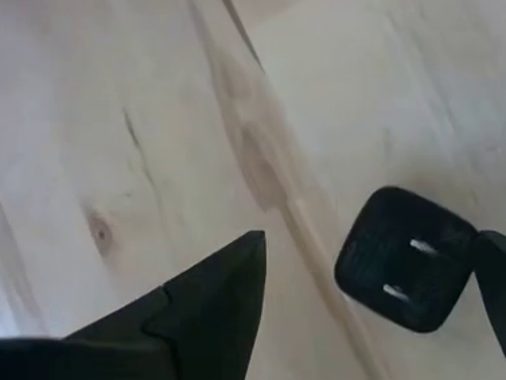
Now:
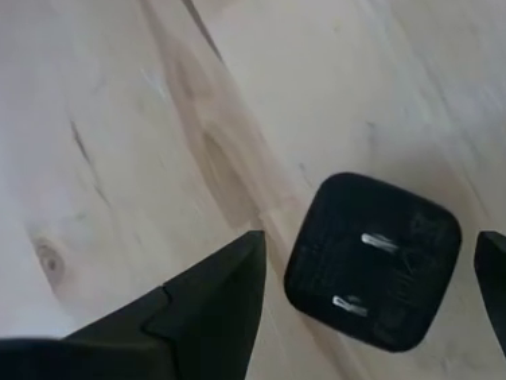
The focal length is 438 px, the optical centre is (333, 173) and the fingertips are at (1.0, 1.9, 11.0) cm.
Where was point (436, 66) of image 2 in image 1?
[445, 85]
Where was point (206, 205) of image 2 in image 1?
[241, 190]
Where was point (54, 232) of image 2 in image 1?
[104, 207]
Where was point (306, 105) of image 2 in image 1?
[333, 110]
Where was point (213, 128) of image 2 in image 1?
[250, 125]
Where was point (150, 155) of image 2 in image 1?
[193, 145]
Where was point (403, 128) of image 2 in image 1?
[413, 134]
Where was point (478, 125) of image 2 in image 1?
[477, 136]
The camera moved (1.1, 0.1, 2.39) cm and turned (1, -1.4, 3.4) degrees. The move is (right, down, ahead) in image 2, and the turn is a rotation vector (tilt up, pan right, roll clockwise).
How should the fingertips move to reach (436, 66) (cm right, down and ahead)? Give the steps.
In image 1: (445, 85)
Lens distortion: small
Without the rotation = (445, 85) rotated by (-1, 1.4, -3.4) degrees = (451, 86)
Shift in y = 86 - 66 = 20 px
Pixels from centre = 86 - 173 = -87 px
Depth = (focal length * move down - pixels from centre * move ahead) / shift = (438 * 0.1 - (-87) * 2.39) / 20 = (43.8 - (-207.93)) / 20 = 251.73 / 20 = 12.6 cm
Right of the camera = (x - centre x) * depth / focal length = (436 - 333) * 12.6 / 438 = 3.0 cm
Down from the camera = (y - centre y) * depth / focal length = (66 - 173) * 12.6 / 438 = -3.1 cm
Offset = (right, down, depth) - fingertips = (3.0, -3.1, 12.6) - (1.0, 1.9, 11.0) = (2.0, -5.0, 1.6) cm
Between the fingers? no
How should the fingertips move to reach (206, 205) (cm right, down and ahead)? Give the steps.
In image 1: (241, 190)
Lens distortion: small
Without the rotation = (241, 190) rotated by (-1, 1.4, -3.4) degrees = (253, 203)
Shift in x = 253 - 206 = 47 px
Pixels from centre = 253 - 333 = -80 px
Depth = (focal length * move right - pixels from centre * move ahead) / shift = (438 * 1.1 - (-80) * 2.39) / 47 = (481.8 - (-191.2)) / 47 = 673 / 47 = 14.3 cm
Right of the camera = (x - centre x) * depth / focal length = (206 - 333) * 14.3 / 438 = -4.1 cm
Down from the camera = (y - centre y) * depth / focal length = (205 - 173) * 14.3 / 438 = 1.0 cm
Offset = (right, down, depth) - fingertips = (-4.1, 1.0, 14.3) - (1.0, 1.9, 11.0) = (-5.1, -0.9, 3.3) cm
Between the fingers? no
